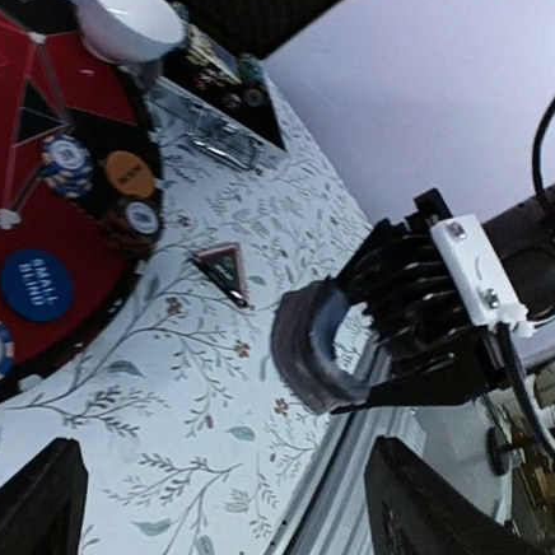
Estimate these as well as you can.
Please estimate how far the blue-white chip at (35, 281) lies ahead of the gripper tips along its pointing axis.
Answer:
15 centimetres
Which direction along each gripper axis, and how far, to get the fingertips on the white bowl at (117, 38)?
Answer:
10 centimetres left, 10 centimetres up and 35 centimetres forward
Give me the side offset to the blue-white chip at (35, 281), measured from the fingertips.
Answer:
12 centimetres left
